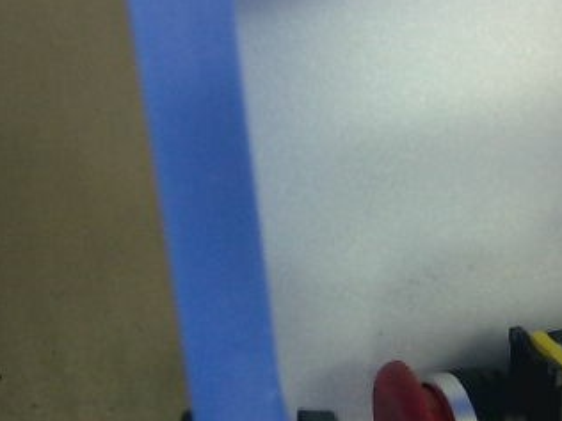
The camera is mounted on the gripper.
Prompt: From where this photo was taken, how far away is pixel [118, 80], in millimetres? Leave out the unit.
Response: 224

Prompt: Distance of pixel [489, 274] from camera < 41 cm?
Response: Yes

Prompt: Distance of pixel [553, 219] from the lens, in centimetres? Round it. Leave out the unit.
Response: 23

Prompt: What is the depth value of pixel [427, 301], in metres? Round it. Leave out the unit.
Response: 0.23

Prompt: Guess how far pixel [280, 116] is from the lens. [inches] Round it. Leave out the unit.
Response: 8

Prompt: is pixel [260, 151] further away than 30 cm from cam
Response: No

